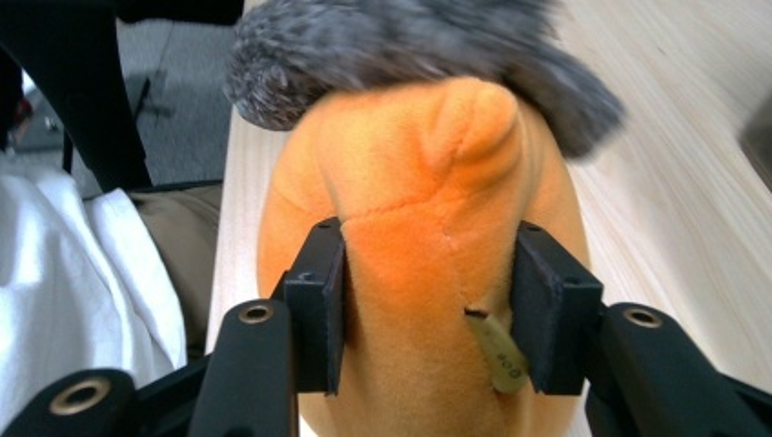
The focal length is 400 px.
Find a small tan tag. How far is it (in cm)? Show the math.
Location: (499, 350)
Opposite edges: (488, 313), (512, 391)
Span in the image = √((512 − 488)² + (391 − 313)²) = 82 px
Actual span ≈ 1.8 cm
Depth = focal length × actual span ÷ span in the image = 400 × 1.8 ÷ 82 = 8.8 cm
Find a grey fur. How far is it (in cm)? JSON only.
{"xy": [408, 46], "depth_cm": 8.3}
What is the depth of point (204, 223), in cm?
31.2
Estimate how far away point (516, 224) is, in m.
0.090
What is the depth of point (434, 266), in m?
0.082
